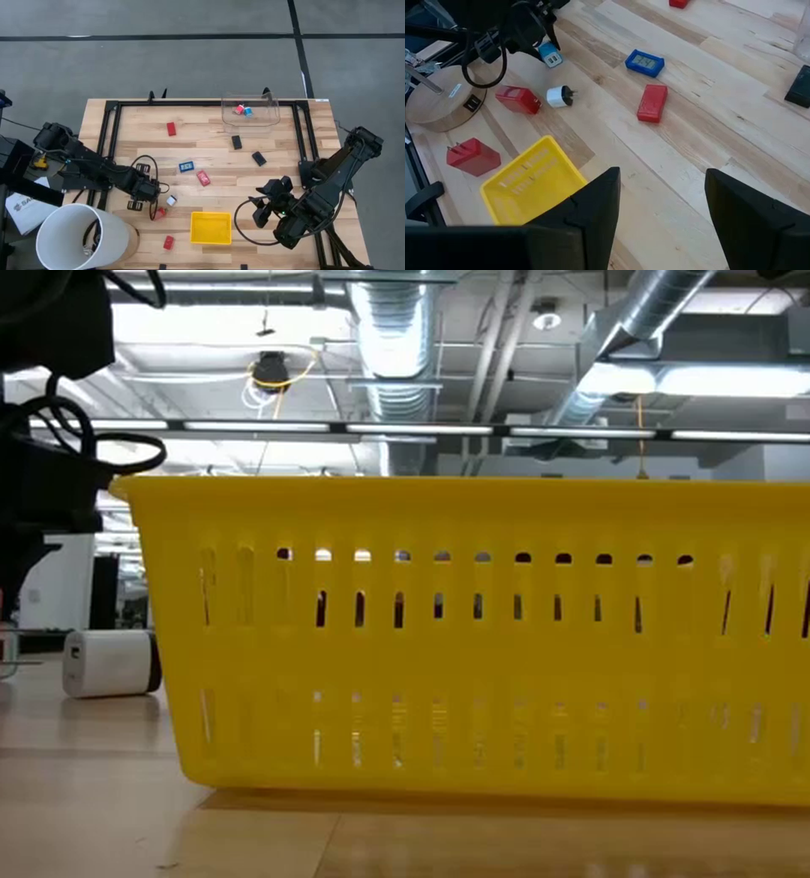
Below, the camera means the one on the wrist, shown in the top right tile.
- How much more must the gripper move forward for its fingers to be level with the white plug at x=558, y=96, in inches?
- The white plug at x=558, y=96 is 12.2in ahead.
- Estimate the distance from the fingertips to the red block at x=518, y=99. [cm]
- It measures 37.1cm.
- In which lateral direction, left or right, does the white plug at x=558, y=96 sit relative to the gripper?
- Left, that's it.
